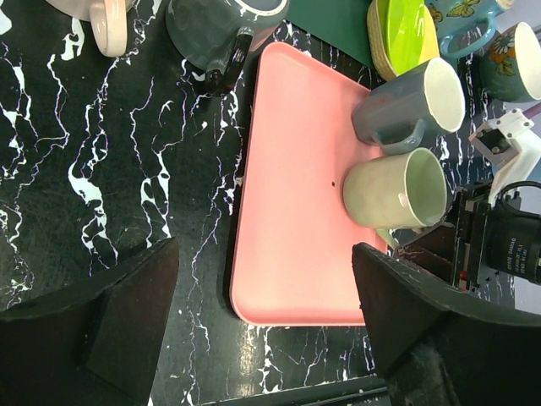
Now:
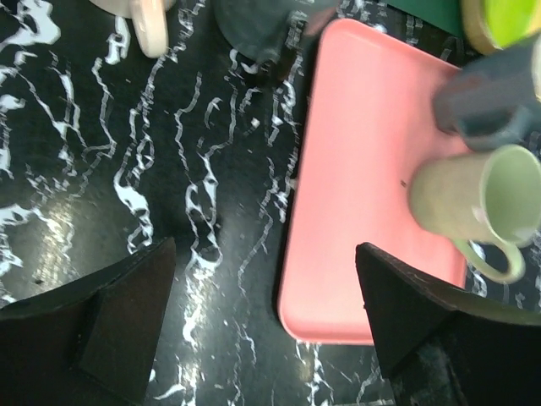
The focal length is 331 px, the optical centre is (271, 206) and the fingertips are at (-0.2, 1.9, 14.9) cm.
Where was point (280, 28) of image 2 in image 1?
[228, 41]
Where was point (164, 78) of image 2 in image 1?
[118, 77]
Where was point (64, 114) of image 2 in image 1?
[17, 104]
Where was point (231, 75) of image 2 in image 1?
[181, 81]
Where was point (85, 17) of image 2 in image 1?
[40, 14]
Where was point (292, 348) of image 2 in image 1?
[243, 334]
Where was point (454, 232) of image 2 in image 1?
[382, 218]
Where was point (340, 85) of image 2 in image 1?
[277, 97]
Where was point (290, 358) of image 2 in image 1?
[242, 344]
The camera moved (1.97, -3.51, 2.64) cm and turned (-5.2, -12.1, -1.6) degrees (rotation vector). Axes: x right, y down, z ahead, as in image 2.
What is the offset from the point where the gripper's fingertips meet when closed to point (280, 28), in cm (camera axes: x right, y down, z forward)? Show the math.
Same point in image 1: (228, 41)
Lens distortion: small
Corrected for the turn = (228, 41) rotated by (5.2, 12.1, 1.6) degrees = (303, 2)
Shift in y = 2 - 28 = -26 px
Pixels from centre = 2 - 206 = -204 px
Depth = (focal length * move down - pixels from centre * move ahead) / shift = (331 * (-3.51) - (-204) * 2.64) / (-26) = (-1161.81 - (-538.56)) / (-26) = -623.25 / (-26) = 24.0 cm
Right of the camera ~ 0.6 cm
Down from the camera ~ -13.1 cm
From the fingertips = (right, down, depth) - fingertips = (0.6, -13.1, 24.0) - (-0.2, 1.9, 14.9) = (0.8, -15.0, 9.1) cm
If I closed now, would that point be between the fingertips? no
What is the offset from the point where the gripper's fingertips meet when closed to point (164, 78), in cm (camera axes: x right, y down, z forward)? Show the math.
Same point in image 1: (118, 77)
Lens distortion: small
Corrected for the turn = (118, 77) rotated by (5.2, 12.1, 1.6) degrees = (196, 48)
Shift in x = 196 - 164 = 32 px
Pixels from centre = 196 - 271 = -75 px
Depth = (focal length * move right - pixels from centre * move ahead) / shift = (331 * 1.97 - (-75) * 2.64) / 32 = (652.07 - (-198)) / 32 = 850.07 / 32 = 26.6 cm
Right of the camera ~ -8.7 cm
Down from the camera ~ -10.4 cm
From the fingertips = (right, down, depth) - fingertips = (-8.7, -10.4, 26.6) - (-0.2, 1.9, 14.9) = (-8.5, -12.3, 11.7) cm
If I closed now, would that point be between the fingertips? no
